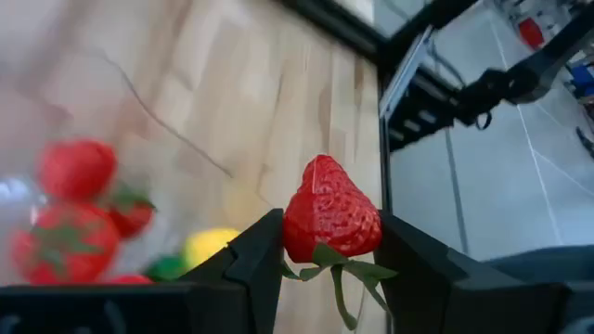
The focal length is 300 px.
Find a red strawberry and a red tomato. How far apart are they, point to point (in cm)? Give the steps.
Red strawberry: at (330, 217), depth ≈ 8.9 cm
Red tomato: at (62, 253), depth ≈ 17.4 cm
Gap across the image ≈ 15.2 cm
Depth gap = 17.4 - 8.9 = 8.5 cm
Total distance = sqrt(gap across the image^2 + depth gap^2) = sqrt(15.2^2 + 8.5^2) = 17.4 cm
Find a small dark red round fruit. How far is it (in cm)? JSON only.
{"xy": [79, 162], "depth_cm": 20.1}
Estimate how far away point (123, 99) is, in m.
0.273
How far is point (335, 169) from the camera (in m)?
0.105
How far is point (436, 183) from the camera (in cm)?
228.3
